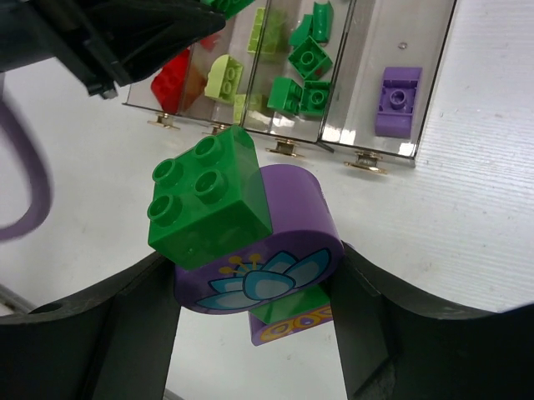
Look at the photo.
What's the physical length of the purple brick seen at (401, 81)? 6 cm
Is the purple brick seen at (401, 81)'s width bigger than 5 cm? no
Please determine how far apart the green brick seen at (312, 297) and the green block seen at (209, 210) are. 7 cm
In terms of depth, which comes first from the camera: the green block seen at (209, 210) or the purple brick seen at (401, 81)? the green block
